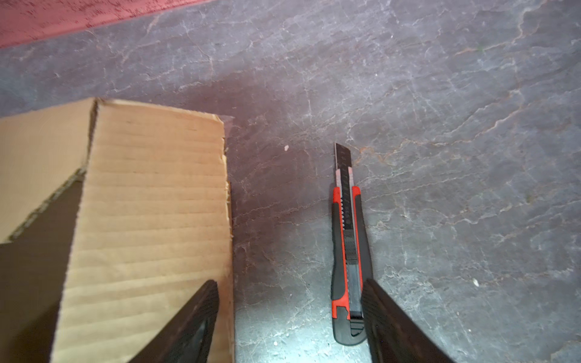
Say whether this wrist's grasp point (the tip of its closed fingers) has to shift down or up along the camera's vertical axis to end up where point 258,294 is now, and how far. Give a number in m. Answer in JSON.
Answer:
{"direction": "down", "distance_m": 0.070}

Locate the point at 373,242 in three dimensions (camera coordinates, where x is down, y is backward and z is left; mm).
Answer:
(67, -219, -93)

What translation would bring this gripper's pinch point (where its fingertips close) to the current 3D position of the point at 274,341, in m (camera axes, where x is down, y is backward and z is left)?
(0.108, -0.114, 0.011)

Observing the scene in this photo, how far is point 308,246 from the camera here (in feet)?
0.75

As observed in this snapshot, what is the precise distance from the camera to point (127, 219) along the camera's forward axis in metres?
0.10

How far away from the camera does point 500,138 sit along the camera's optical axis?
0.23 meters

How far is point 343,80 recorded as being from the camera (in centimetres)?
27.7

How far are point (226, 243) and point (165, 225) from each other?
1.18 inches

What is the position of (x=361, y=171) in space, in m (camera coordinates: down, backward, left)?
(-0.005, -0.241, -0.088)

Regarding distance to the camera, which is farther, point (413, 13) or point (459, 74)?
point (413, 13)

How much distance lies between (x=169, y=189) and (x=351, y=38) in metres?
0.31

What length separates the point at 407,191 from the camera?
227 mm

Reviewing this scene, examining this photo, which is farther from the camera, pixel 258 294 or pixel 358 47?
pixel 358 47

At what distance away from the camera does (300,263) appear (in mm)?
224

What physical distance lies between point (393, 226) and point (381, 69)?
19.0 centimetres

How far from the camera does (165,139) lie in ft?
0.37

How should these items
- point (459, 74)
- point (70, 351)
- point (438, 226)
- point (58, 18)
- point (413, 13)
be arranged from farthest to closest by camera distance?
point (58, 18), point (413, 13), point (459, 74), point (438, 226), point (70, 351)

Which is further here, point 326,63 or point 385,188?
point 326,63

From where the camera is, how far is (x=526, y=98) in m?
0.23

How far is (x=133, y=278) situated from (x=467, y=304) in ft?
0.88

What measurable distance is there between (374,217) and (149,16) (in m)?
0.49

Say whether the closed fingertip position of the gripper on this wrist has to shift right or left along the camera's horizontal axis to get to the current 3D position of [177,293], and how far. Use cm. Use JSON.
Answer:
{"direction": "left", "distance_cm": 4.9}

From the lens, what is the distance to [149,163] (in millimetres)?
106

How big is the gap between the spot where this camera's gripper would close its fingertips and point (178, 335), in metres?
0.04

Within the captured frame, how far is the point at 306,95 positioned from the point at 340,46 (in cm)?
8.7

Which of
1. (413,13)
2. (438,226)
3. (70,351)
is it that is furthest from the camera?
(413,13)

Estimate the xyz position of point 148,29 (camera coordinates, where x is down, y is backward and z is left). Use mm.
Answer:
(-246, -367, 248)
